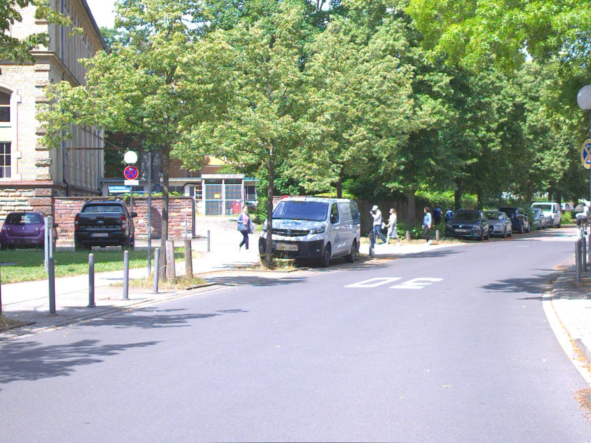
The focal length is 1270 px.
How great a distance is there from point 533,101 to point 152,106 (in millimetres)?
44184

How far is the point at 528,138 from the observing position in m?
66.6

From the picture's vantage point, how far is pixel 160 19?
79.8 ft

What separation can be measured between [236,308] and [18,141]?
37.9 metres

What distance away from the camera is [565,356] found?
41.8 ft

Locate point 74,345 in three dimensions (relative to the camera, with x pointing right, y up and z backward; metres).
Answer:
(-2.45, -1.37, -14.03)

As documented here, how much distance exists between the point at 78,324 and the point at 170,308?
314 cm

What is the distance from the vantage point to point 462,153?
190 ft

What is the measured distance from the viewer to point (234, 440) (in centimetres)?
785

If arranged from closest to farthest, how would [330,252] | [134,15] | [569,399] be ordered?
[569,399] → [134,15] → [330,252]

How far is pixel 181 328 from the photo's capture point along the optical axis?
1599 centimetres

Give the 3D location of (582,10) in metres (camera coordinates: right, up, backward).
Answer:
(4.17, 3.05, -18.38)

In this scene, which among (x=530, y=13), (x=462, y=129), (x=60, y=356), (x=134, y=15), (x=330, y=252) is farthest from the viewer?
(x=462, y=129)

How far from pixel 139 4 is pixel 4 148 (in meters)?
38.3

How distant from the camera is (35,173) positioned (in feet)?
181

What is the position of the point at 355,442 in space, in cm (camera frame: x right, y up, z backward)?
(37, -136, -786)

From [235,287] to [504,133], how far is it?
40.8 m

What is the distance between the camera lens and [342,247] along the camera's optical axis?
1382 inches

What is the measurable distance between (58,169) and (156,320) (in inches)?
1531

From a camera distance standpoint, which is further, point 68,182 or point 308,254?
point 68,182

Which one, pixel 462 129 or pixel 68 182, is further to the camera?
pixel 462 129

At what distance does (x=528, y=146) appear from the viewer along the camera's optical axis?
222 feet

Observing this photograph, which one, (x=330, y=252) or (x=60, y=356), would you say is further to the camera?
(x=330, y=252)
